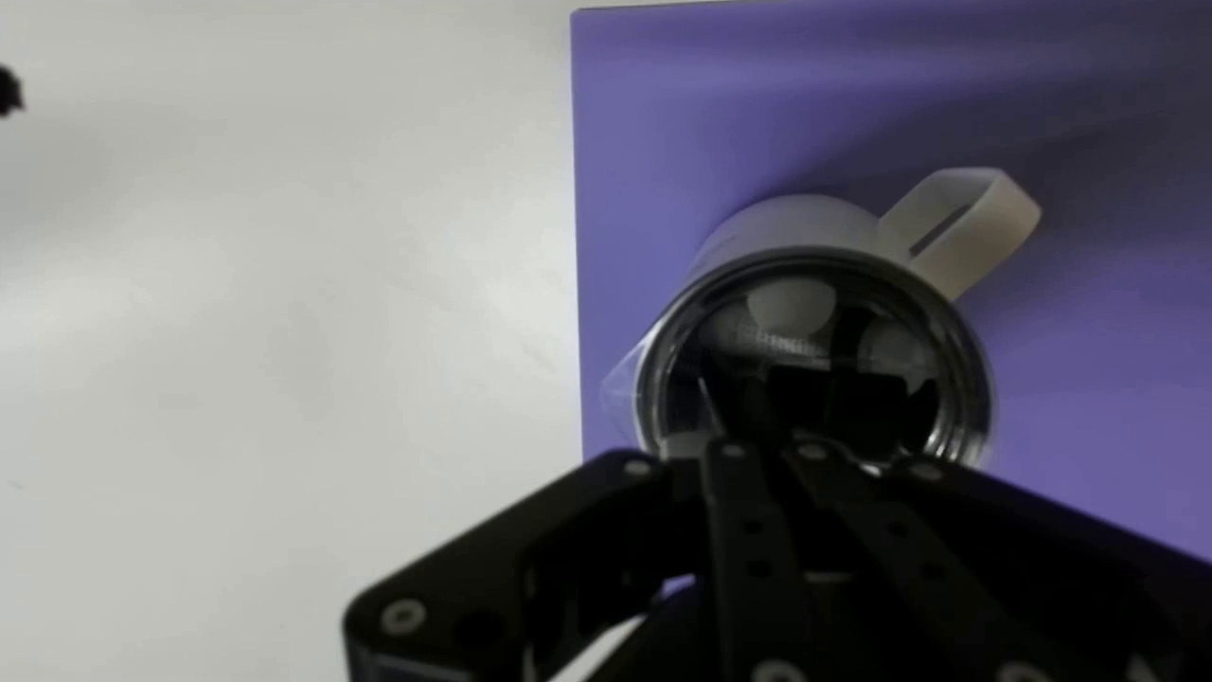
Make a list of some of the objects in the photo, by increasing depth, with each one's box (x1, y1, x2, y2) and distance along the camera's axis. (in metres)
- white mug: [687, 168, 1041, 300], 0.169 m
- purple mat: [572, 0, 1212, 557], 0.247 m

